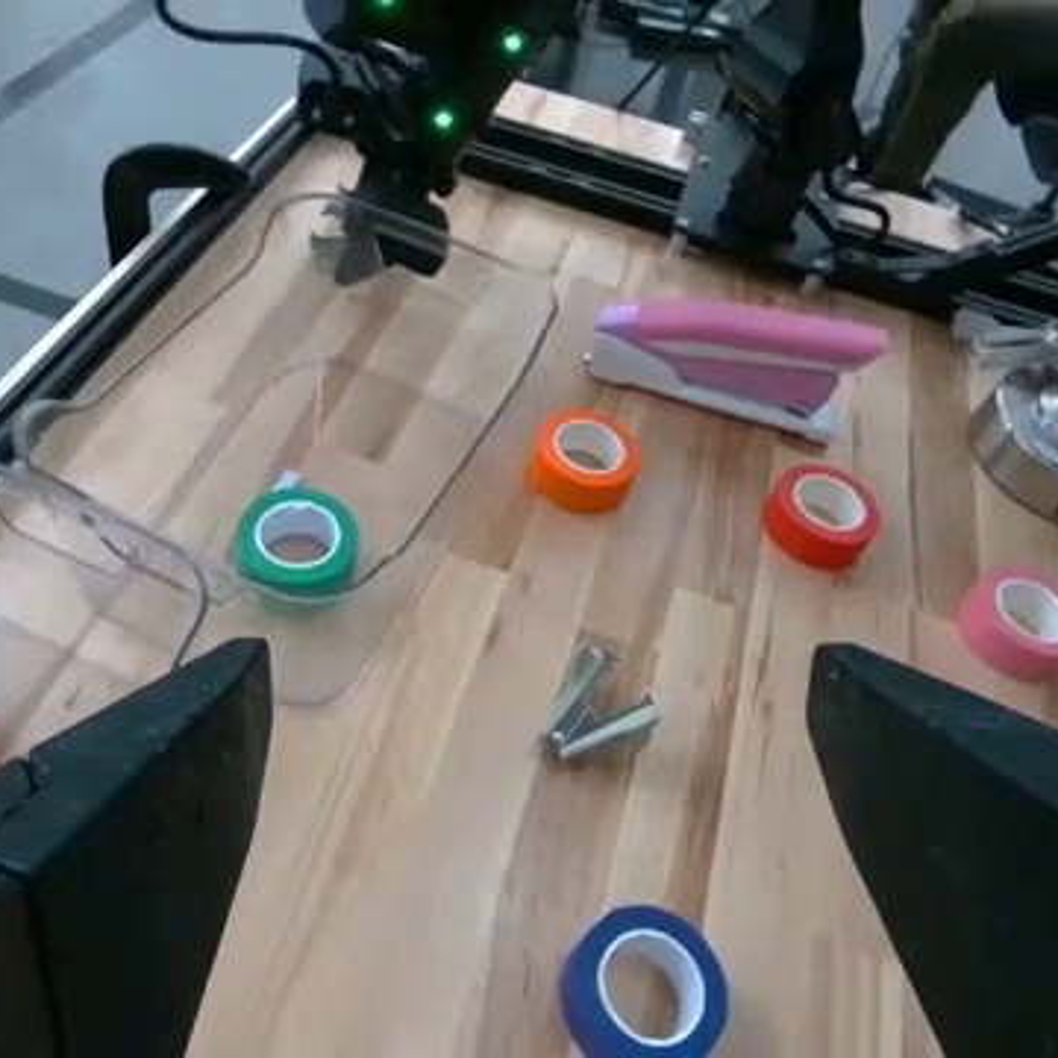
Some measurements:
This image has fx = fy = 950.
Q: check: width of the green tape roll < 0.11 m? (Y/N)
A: Y
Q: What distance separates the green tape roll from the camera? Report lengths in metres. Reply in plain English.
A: In camera coordinates, the green tape roll has a depth of 0.489 m.
